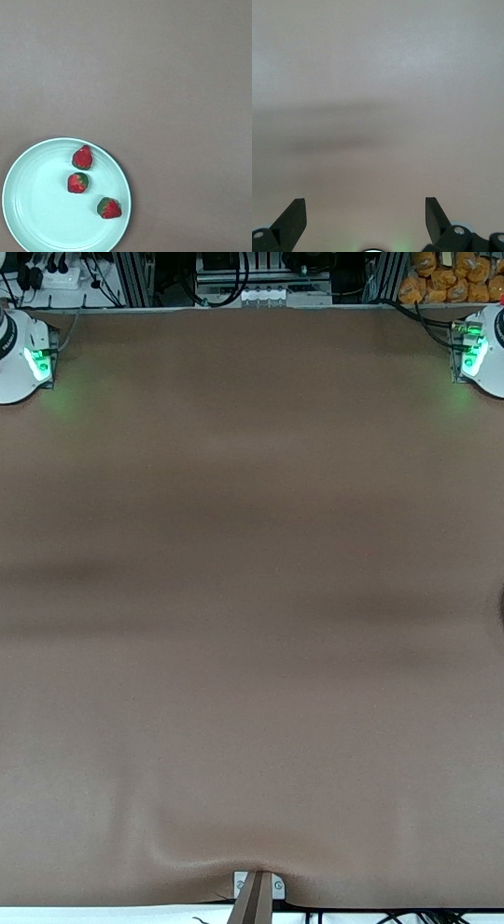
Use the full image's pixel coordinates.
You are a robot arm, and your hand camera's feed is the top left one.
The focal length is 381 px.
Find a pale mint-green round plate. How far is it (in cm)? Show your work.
Location: (45, 222)
Edge pixels: (2, 202), (131, 202)
Apparent size = 131 - 2 = 129 px
True size ≈ 20.1 cm
Distance = focal length × true size / apparent size = 381 × 20.1 / 129 = 59.4 cm
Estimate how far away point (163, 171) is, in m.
0.585
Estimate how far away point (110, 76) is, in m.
0.579
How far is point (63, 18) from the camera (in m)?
0.577
